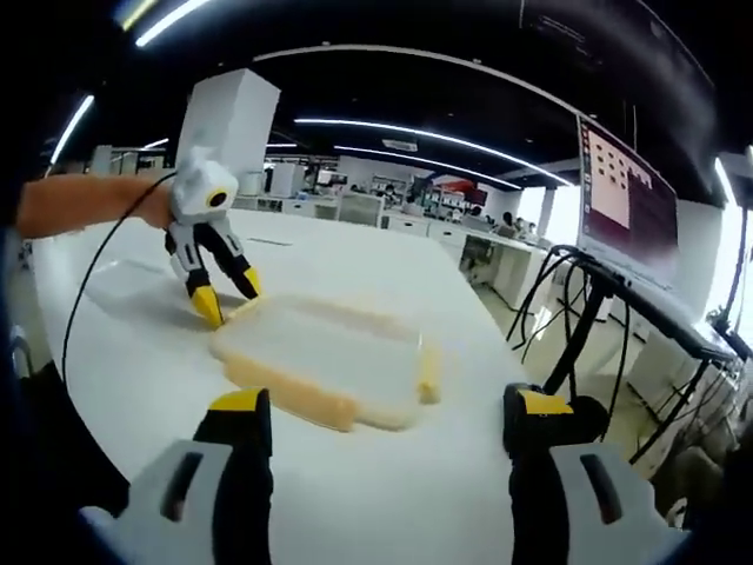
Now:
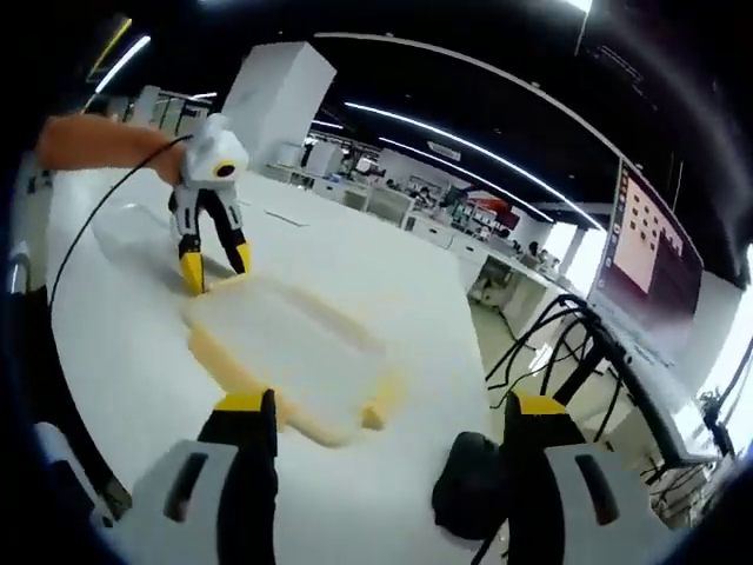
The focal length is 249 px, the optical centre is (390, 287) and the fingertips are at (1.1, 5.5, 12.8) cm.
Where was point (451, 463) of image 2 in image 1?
[508, 412]
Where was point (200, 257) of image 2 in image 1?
[212, 289]
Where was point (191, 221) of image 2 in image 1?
[193, 257]
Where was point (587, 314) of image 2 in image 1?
[581, 256]
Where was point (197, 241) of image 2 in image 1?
[205, 274]
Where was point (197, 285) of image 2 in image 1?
[214, 318]
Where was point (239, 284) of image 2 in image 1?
[255, 308]
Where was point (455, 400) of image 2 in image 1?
[490, 363]
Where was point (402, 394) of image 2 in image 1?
[444, 367]
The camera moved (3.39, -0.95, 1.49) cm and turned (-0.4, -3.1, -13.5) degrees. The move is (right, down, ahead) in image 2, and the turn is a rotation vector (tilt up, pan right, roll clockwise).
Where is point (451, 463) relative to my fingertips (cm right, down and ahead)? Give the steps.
In image 1: (508, 412)
Lens distortion: too large to triangulate
Depth by eye: about 15.4 cm
Right of the camera: about 4.7 cm
Down from the camera: about 13.7 cm
Offset = (right, down, depth) - fingertips = (4.7, 13.7, 15.4) - (1.1, 5.5, 12.8) = (3.6, 8.2, 2.6) cm
Between the fingers? no
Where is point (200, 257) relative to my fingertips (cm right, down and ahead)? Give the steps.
In image 1: (212, 289)
Lens distortion: too large to triangulate
Depth by eye: about 20.4 cm
Right of the camera: about -20.0 cm
Down from the camera: about -3.2 cm
Offset = (right, down, depth) - fingertips = (-20.0, -3.2, 20.4) - (1.1, 5.5, 12.8) = (-21.1, -8.7, 7.6) cm
Between the fingers? no
